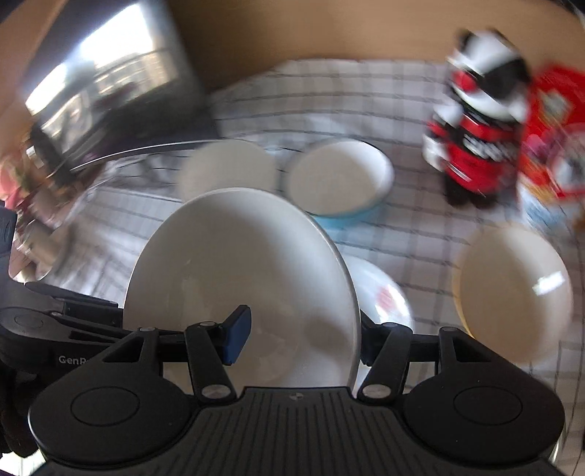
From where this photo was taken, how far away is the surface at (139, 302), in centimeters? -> I'd say 15 centimeters.
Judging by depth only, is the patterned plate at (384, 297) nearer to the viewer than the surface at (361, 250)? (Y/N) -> Y
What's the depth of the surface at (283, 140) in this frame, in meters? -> I'd estimate 0.44 meters.
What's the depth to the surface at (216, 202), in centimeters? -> 14 centimeters, roughly.
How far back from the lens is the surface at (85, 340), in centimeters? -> That's 10 centimeters.
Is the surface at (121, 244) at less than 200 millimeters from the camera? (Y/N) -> N
